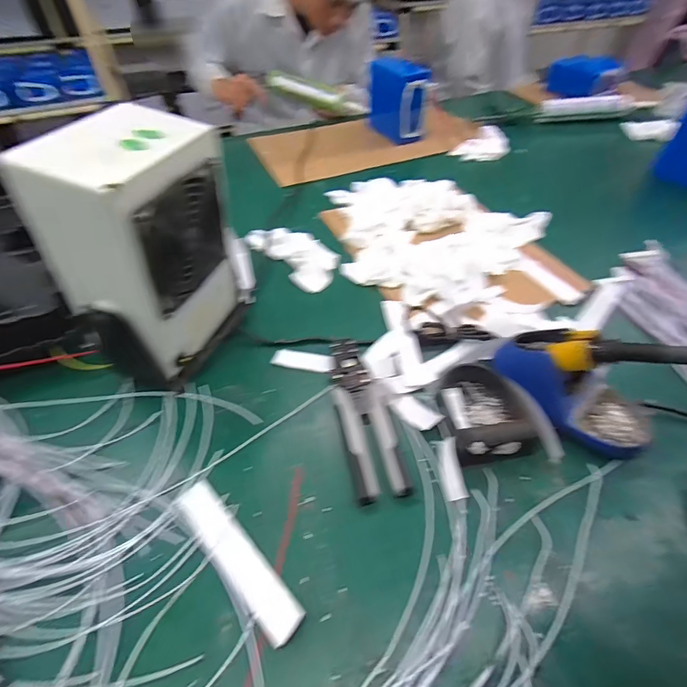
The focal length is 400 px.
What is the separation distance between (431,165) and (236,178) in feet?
1.312

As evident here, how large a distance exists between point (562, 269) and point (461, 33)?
88.9cm

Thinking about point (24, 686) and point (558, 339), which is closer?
point (24, 686)

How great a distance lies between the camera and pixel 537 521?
341 mm

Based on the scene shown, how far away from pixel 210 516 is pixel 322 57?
1.186 metres

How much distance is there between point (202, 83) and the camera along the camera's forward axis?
1.109 metres

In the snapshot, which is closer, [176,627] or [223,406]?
[176,627]

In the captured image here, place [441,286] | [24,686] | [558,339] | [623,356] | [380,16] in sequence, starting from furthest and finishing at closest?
[380,16], [441,286], [558,339], [623,356], [24,686]

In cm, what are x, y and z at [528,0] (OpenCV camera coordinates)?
(50.6, -93.6, 109.7)

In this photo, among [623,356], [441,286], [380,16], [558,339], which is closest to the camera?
[623,356]

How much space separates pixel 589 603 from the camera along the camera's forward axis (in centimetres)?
29.9

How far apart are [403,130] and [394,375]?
0.664 meters

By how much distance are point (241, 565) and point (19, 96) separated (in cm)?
185.2

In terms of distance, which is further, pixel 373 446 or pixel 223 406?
pixel 223 406

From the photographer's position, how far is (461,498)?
355mm

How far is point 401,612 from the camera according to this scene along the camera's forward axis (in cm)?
30.3

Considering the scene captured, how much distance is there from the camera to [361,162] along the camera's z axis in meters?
0.865

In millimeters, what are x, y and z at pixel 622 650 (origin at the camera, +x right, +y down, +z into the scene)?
(194, 214, 281)

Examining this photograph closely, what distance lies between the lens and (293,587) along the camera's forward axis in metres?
0.313

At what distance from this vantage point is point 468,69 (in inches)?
43.41

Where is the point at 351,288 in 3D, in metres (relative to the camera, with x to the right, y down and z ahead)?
(0.012, -0.078, 0.567)

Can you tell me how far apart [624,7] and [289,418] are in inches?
105.50

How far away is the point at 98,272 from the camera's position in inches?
13.85
